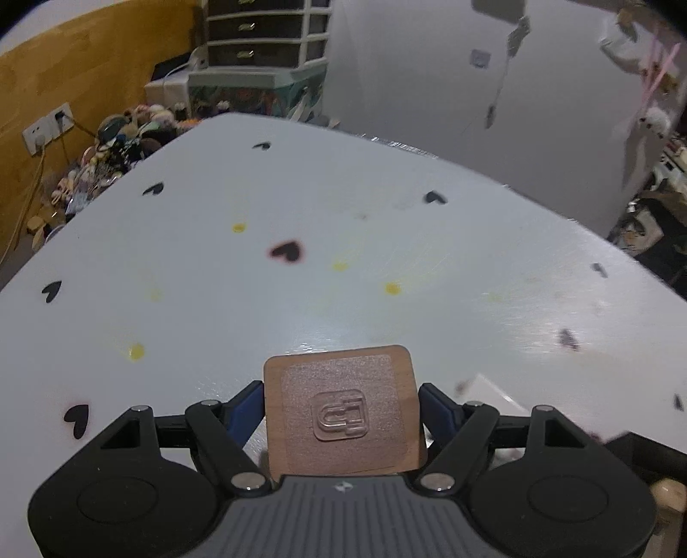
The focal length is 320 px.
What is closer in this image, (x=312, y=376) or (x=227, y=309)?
(x=312, y=376)

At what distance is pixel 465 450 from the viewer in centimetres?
7.2

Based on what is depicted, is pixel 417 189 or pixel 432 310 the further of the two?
pixel 417 189

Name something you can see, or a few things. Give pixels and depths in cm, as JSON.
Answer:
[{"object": "tile", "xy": [341, 412], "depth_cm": 12.9}]

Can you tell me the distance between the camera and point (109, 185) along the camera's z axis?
0.58 metres

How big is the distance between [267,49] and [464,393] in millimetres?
931

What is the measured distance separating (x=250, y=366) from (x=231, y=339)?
28 millimetres

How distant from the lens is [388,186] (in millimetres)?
364

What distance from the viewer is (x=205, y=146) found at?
397 mm

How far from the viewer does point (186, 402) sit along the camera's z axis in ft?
0.66

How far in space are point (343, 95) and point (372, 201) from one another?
0.81 m

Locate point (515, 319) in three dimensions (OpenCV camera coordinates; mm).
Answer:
(162, 6, 269)

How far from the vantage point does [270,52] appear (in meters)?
0.64

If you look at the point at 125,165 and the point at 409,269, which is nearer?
the point at 409,269

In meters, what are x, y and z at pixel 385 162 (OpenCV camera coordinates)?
(0.058, -0.203, 0.397)

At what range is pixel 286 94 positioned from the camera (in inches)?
28.00

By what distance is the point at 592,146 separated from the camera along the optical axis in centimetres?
65.3

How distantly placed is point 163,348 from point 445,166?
0.42 m
